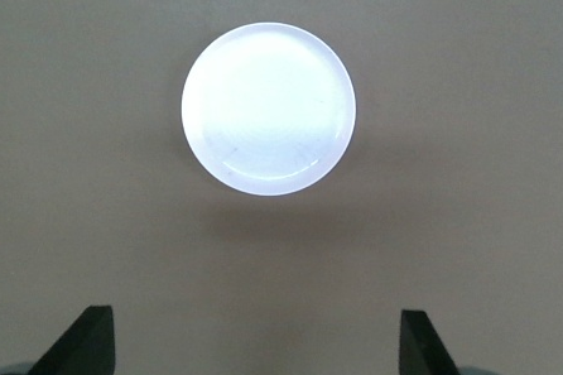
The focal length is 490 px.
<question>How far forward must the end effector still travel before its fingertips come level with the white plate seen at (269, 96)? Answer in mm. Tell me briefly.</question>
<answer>Around 380 millimetres to go.</answer>
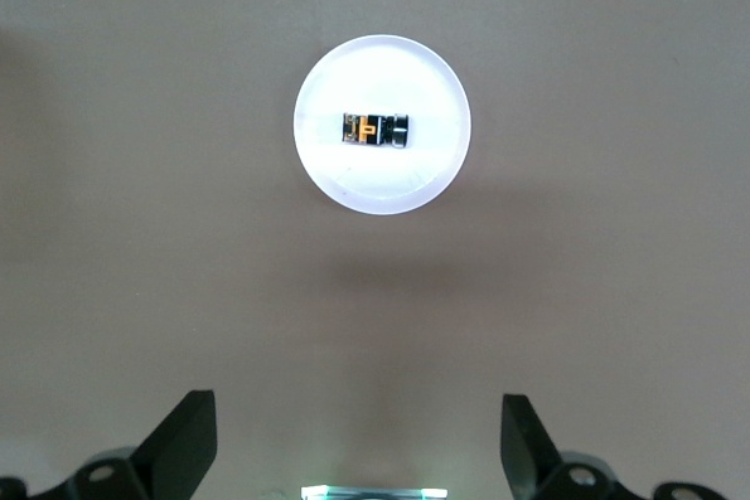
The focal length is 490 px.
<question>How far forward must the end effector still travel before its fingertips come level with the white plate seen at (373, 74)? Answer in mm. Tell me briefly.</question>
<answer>Around 369 millimetres to go.</answer>
